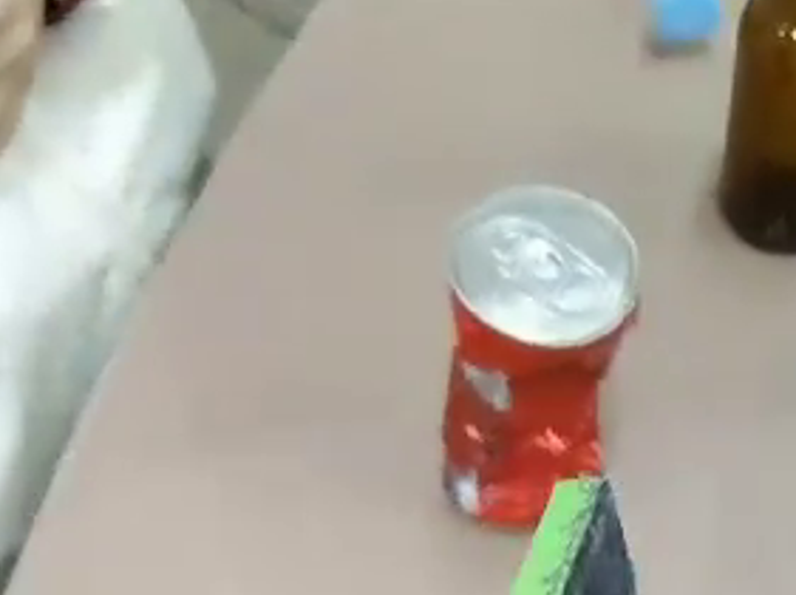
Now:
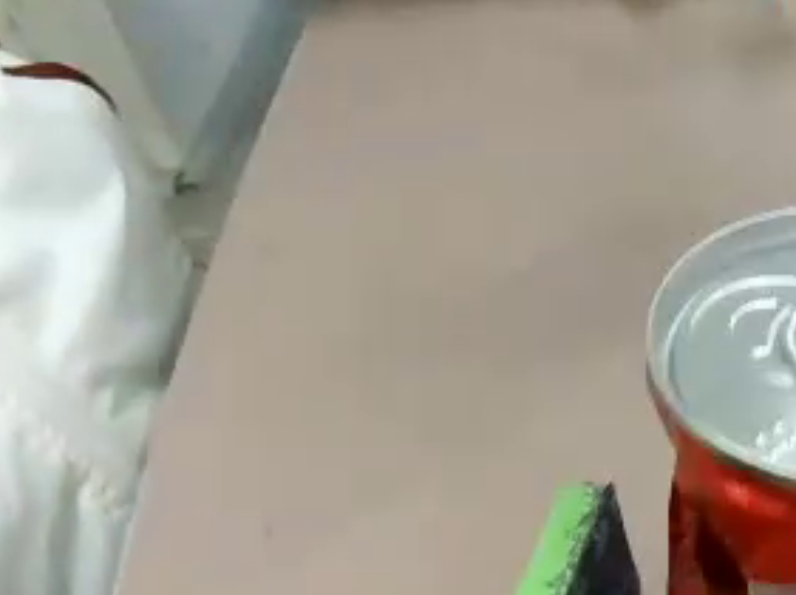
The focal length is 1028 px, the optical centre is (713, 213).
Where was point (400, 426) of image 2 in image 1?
[362, 228]
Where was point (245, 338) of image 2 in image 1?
[279, 141]
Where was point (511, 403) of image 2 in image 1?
[434, 233]
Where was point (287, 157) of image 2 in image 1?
[343, 16]
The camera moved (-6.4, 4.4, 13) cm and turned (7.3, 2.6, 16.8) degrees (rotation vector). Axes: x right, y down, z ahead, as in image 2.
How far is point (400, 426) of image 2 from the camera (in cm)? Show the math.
Same point in image 1: (362, 228)
Lens distortion: too large to triangulate
Depth by eye ~ 27.2 cm
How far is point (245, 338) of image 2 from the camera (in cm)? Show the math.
Same point in image 1: (279, 141)
Lens distortion: too large to triangulate
Depth by eye ~ 29.8 cm
